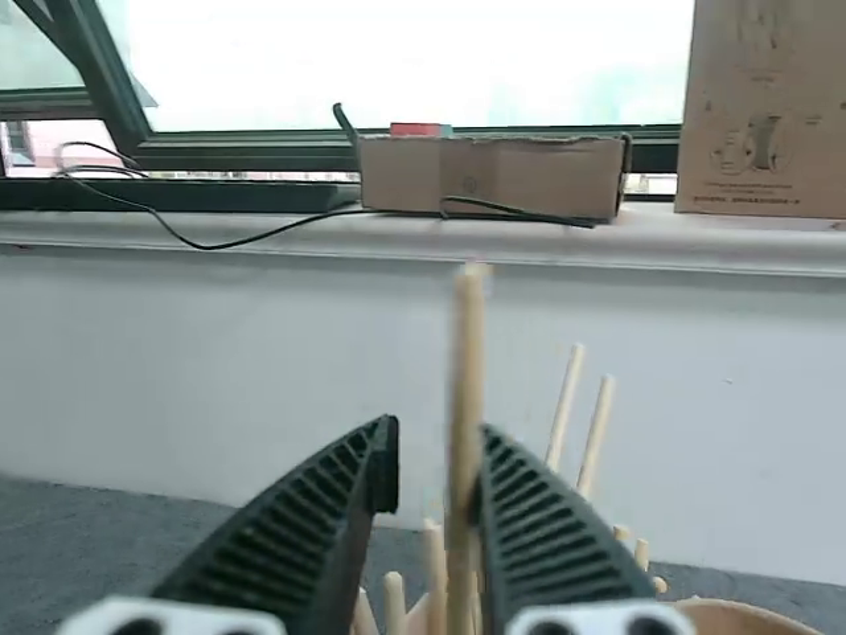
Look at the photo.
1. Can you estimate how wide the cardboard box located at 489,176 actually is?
5.2 centimeters
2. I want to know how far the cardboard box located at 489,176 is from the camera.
40.0 centimeters
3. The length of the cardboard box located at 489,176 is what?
17.8 centimeters
